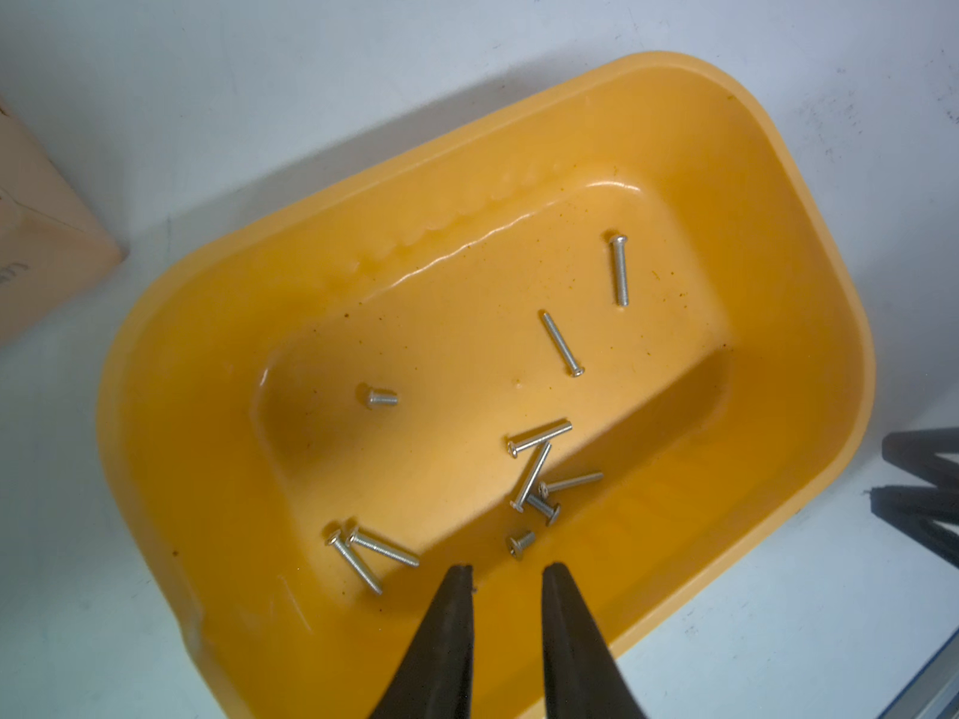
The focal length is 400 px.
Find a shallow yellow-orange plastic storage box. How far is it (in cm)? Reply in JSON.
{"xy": [391, 286], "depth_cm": 18.6}
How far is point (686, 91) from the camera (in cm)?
15.8
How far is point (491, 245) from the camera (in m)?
0.196
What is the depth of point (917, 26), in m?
0.268
